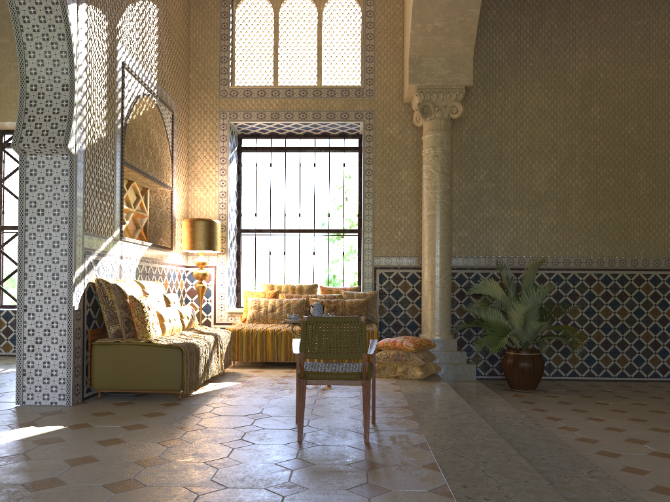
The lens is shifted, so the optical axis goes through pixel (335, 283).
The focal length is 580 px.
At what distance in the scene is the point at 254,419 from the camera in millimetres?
6461

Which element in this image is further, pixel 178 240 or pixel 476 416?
pixel 178 240

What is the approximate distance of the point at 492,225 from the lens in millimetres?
11954

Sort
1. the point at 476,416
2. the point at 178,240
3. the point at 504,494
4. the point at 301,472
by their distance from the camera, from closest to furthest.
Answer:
the point at 504,494, the point at 301,472, the point at 476,416, the point at 178,240

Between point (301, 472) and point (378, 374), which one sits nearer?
point (301, 472)

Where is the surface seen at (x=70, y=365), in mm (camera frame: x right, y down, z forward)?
(-3237, 1011, 7103)

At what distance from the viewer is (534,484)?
4.41 m

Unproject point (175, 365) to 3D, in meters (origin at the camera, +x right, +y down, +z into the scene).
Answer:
(-2.05, 1.05, 7.46)

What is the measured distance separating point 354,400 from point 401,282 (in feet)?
15.6

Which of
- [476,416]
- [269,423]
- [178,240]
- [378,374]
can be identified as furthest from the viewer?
[178,240]

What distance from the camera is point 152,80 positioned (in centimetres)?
993

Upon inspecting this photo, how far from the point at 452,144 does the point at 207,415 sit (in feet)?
26.0

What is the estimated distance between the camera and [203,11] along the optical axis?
1220 centimetres

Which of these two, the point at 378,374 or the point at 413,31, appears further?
the point at 413,31

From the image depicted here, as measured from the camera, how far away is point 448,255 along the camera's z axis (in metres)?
11.1

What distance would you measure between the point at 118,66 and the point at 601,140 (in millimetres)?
9312

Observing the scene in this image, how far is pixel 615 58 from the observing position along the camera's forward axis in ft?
39.1

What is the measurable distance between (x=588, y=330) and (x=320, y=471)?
354 inches

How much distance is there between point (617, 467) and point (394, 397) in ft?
9.41

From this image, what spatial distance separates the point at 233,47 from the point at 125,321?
7327 mm

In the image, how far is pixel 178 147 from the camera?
11.5 meters

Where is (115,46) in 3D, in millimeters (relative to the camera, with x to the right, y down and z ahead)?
(-3187, -3448, 8411)

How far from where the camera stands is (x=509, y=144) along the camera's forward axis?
1197 cm
